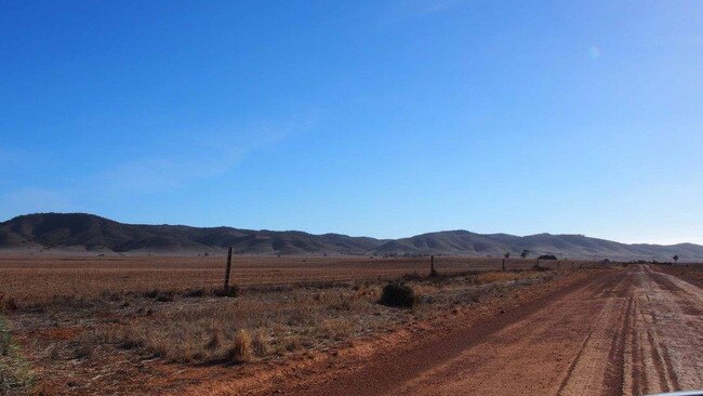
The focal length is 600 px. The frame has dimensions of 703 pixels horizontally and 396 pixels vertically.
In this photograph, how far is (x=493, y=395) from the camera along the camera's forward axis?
32.4 ft

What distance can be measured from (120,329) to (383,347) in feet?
22.3

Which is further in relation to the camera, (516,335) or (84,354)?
(516,335)

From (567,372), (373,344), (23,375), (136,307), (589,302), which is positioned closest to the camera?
(23,375)

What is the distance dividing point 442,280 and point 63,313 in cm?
2984

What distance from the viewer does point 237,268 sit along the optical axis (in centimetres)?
7700

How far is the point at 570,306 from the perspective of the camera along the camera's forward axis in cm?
2559

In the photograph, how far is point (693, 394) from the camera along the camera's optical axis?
4617 millimetres

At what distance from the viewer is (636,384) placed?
10406 mm

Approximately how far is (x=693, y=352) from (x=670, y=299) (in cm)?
1762

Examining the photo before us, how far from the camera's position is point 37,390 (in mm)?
9148

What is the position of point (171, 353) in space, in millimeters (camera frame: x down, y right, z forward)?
(3192, -3704, 12352)

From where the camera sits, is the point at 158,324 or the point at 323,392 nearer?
the point at 323,392

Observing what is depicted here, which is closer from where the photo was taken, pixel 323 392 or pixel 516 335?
pixel 323 392

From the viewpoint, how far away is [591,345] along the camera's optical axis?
14758 millimetres

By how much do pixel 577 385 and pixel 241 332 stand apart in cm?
673

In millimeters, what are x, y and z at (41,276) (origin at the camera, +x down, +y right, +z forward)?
(6431, -25413, 49250)

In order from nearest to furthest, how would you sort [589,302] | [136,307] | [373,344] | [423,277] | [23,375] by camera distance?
[23,375] → [373,344] → [136,307] → [589,302] → [423,277]

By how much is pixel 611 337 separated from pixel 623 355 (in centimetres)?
303

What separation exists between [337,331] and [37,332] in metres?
7.89

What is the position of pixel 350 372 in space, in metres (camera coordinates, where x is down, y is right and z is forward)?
(3.40, -0.01, 11.68)

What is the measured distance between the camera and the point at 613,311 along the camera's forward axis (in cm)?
2339

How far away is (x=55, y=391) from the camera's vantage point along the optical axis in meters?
9.39
